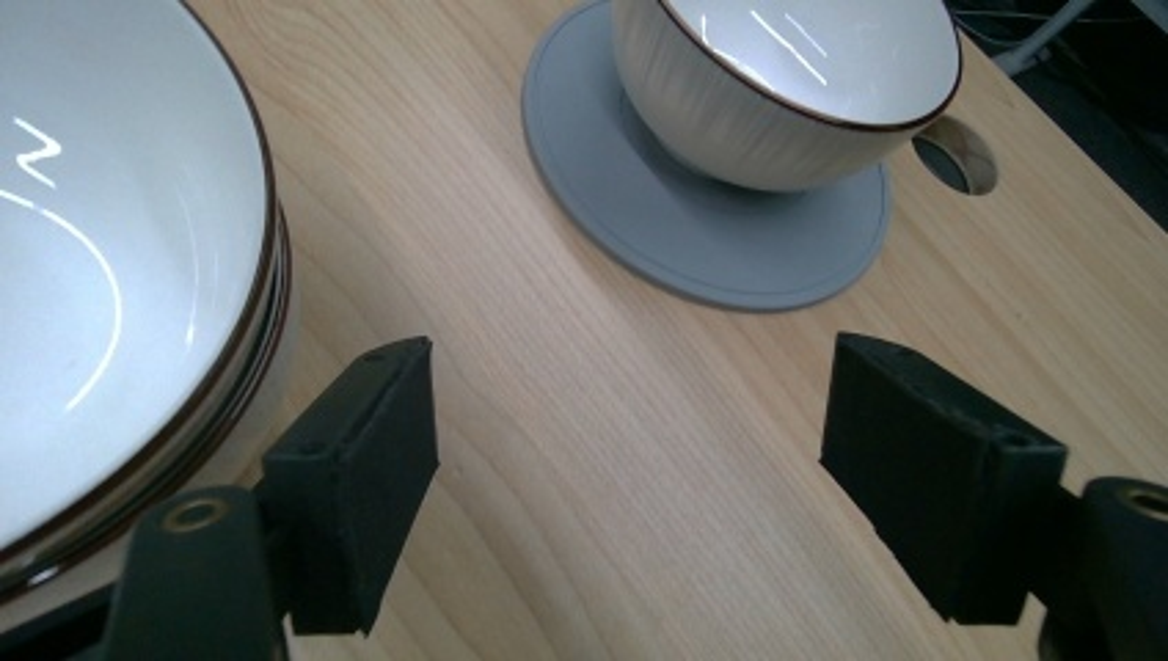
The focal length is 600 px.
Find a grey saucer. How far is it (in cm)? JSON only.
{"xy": [745, 249], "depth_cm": 22.3}
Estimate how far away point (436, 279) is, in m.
0.19
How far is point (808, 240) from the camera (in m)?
0.23
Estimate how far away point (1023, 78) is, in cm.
178.4
